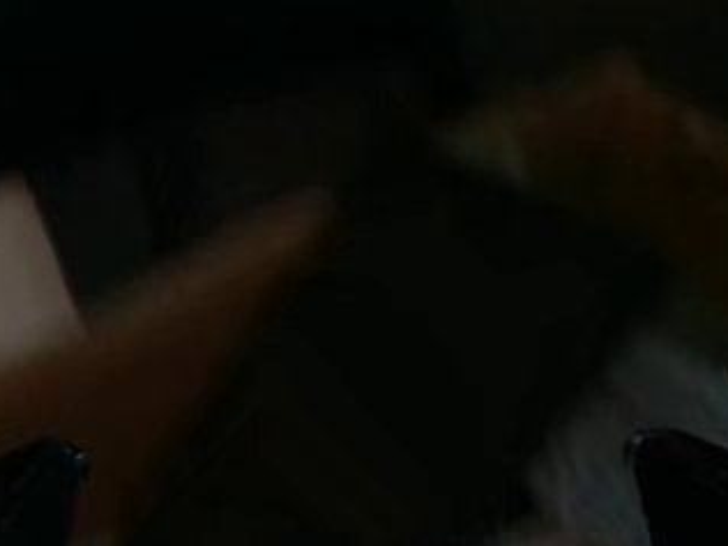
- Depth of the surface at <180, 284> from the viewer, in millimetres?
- 361 mm
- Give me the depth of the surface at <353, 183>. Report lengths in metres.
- 0.344 m
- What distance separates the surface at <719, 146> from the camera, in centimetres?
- 41.4 cm
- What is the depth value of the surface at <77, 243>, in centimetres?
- 75.8 cm
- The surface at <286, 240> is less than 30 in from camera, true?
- yes
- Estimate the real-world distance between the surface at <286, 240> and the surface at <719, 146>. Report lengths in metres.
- 0.192 m
